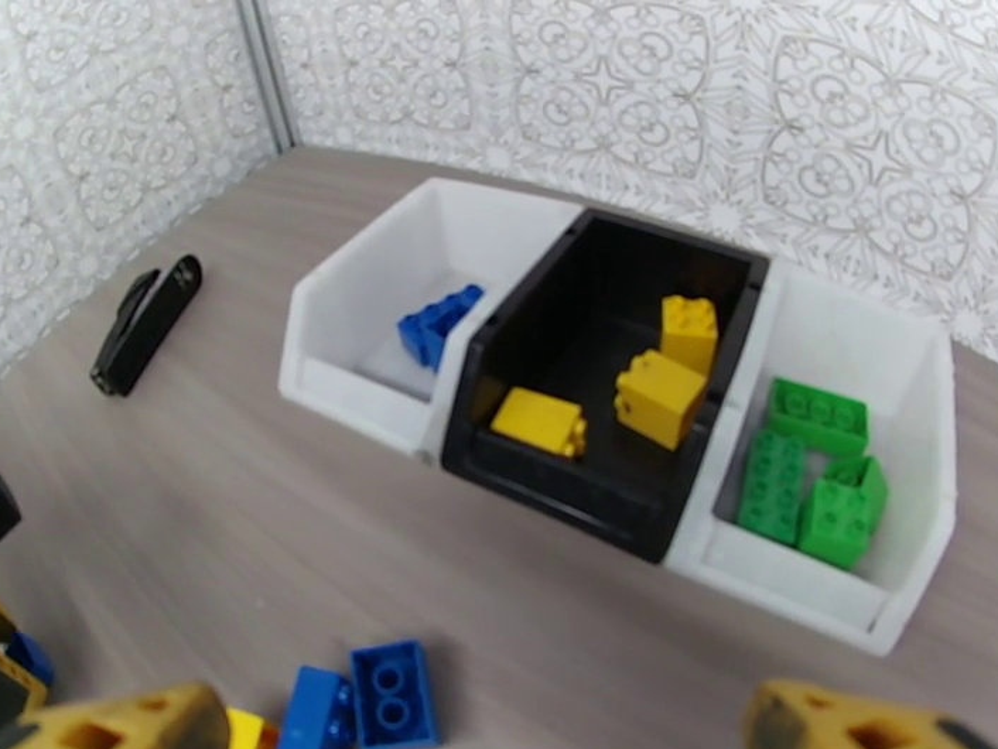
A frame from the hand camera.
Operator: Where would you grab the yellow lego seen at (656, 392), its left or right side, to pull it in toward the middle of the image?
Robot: Left.
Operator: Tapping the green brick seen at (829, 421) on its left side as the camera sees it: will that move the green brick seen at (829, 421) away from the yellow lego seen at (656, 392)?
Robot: Yes.
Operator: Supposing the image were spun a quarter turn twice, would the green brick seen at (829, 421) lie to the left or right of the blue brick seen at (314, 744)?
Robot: Left.
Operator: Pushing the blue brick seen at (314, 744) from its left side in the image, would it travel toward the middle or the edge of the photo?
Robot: The middle.
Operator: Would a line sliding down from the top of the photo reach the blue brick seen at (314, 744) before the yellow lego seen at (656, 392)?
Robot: No.
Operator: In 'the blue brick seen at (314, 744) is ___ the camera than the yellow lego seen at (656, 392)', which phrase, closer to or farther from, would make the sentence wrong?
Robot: Farther from.
